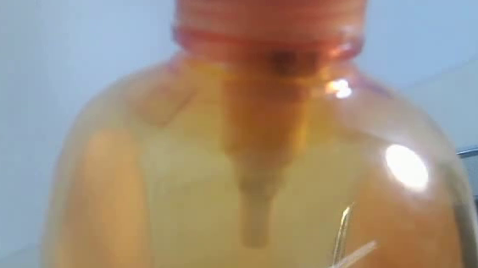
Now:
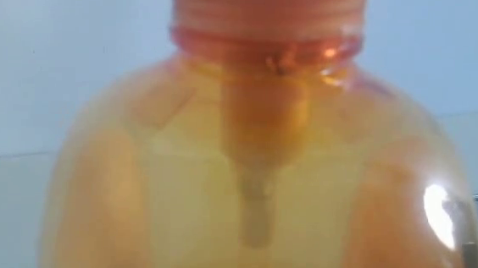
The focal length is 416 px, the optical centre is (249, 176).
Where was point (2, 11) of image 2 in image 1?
out of view
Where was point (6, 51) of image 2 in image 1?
out of view
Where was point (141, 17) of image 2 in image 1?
[60, 85]
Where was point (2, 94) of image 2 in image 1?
out of view
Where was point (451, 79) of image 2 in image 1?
[380, 50]
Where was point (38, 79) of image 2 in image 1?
out of view
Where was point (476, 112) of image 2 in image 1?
[417, 73]
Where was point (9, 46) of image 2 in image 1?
out of view
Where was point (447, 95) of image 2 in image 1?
[383, 66]
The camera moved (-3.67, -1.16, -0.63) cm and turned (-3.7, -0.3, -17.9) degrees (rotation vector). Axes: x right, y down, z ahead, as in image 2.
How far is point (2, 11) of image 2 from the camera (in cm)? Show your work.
Match in image 1: out of view, so can't triangulate
Depth ≈ 38.6 cm
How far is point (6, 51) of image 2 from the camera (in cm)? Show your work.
Match in image 1: out of view, so can't triangulate
Depth ≈ 40.6 cm
